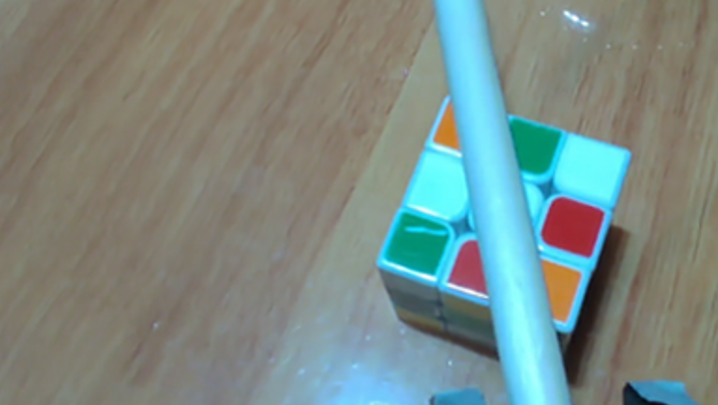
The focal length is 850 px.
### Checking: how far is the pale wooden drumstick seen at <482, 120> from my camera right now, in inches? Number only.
8.9

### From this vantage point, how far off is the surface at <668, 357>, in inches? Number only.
10.3

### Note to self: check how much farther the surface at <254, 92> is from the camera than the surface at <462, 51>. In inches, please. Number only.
3.2

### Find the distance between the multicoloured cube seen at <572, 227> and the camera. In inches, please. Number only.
8.8

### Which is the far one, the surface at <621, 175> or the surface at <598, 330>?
surface at <598, 330>

